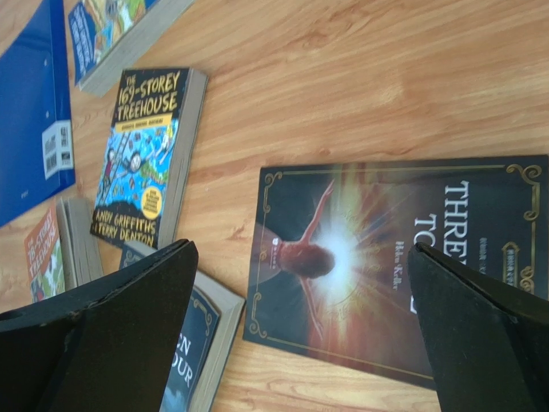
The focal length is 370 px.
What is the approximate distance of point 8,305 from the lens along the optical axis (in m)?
0.605

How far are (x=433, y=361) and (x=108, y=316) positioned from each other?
0.097m

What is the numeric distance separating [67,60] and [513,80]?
57.8 centimetres

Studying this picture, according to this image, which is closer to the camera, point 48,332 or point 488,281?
point 48,332

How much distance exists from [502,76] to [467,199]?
3.23 inches

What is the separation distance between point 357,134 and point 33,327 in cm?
25.1

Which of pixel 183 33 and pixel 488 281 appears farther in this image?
pixel 183 33

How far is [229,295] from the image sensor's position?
1.088 ft

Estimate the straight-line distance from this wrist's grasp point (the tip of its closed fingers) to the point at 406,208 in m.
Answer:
0.126

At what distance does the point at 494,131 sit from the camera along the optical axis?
0.735 ft

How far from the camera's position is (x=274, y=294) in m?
0.295

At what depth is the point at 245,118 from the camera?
34.7cm

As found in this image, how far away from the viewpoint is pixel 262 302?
301mm

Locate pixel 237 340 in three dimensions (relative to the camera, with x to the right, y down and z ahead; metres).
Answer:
(-0.033, 0.121, 0.333)

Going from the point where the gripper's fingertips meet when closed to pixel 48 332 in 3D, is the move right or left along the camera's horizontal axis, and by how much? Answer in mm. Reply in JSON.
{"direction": "left", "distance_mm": 50}

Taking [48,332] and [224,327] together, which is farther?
[224,327]

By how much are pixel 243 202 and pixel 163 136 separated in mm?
112

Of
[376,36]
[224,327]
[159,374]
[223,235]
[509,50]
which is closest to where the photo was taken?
[159,374]

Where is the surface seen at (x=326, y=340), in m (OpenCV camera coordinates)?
(0.038, 0.097, 0.264)

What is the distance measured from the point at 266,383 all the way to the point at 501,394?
0.873ft

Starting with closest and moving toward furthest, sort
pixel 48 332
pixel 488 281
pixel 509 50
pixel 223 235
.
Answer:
pixel 48 332 → pixel 488 281 → pixel 509 50 → pixel 223 235

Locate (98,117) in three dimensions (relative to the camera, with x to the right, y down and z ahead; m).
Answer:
(-0.229, -0.116, 0.497)

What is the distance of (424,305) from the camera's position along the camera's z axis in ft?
0.403

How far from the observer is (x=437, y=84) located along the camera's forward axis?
0.247 metres

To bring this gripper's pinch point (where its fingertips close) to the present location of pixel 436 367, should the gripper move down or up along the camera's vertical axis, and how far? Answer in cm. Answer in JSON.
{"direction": "down", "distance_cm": 3.4}

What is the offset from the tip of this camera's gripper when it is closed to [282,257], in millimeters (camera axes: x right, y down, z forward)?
(-3, 25, 148)

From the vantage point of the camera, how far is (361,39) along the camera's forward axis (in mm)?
284
